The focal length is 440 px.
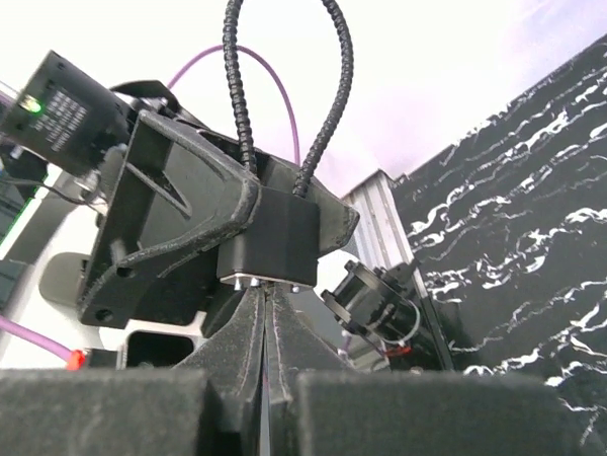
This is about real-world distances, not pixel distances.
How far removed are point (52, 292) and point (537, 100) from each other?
2.461 meters

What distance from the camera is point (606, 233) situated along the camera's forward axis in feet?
1.659

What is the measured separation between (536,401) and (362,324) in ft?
1.643

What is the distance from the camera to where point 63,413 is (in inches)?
1.19

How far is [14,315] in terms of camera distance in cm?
208.8

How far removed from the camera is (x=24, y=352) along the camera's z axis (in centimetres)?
202.1

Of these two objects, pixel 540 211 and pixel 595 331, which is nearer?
pixel 595 331

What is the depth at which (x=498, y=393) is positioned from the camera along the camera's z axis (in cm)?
3.3

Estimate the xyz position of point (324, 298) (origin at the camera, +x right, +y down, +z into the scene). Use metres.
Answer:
(0.024, 0.085, 0.535)

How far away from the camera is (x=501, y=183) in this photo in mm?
641

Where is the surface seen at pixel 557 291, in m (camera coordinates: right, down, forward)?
(0.283, 0.071, 0.508)

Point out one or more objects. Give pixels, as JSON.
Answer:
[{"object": "black cable shackle", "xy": [287, 80]}]

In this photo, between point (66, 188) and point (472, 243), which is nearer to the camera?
point (472, 243)

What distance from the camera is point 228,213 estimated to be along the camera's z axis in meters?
0.129

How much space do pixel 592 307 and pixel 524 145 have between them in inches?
10.40

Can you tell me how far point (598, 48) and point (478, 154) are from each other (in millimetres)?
207

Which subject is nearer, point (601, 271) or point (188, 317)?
point (188, 317)

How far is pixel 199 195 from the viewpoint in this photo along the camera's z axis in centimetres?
15.2
